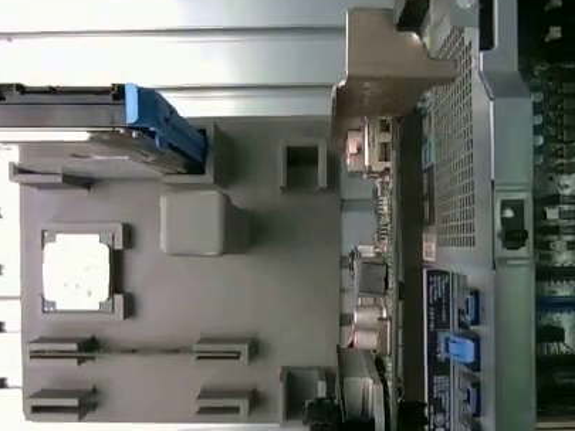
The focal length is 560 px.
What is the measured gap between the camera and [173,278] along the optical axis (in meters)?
0.388

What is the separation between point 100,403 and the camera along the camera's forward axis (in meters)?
0.386

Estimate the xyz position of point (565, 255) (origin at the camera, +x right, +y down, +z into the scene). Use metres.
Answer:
(0.185, 0.026, 0.355)

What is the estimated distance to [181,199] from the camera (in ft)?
0.814

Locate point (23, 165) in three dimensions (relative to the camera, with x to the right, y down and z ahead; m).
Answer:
(-0.150, -0.028, 0.335)

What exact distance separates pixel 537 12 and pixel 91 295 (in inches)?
13.63

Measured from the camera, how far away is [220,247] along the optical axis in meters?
0.247

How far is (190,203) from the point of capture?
9.75 inches

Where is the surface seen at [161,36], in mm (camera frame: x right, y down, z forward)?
(-86, -124, 405)

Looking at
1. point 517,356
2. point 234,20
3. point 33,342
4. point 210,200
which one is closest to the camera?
point 517,356

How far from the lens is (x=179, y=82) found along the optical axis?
40.2 cm

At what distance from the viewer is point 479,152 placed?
234 mm

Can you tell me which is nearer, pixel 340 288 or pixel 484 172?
pixel 484 172

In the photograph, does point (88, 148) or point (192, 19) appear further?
point (192, 19)

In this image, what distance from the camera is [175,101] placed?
15.81 inches

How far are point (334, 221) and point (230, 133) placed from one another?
0.093 metres

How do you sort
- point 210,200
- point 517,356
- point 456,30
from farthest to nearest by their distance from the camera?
point 456,30 → point 210,200 → point 517,356

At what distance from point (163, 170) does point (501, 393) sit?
0.749 feet

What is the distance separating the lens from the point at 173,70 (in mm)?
402

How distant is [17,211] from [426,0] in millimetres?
305

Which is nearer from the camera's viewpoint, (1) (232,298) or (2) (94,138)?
(2) (94,138)

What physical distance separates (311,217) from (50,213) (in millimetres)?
178

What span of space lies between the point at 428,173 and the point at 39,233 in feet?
0.845
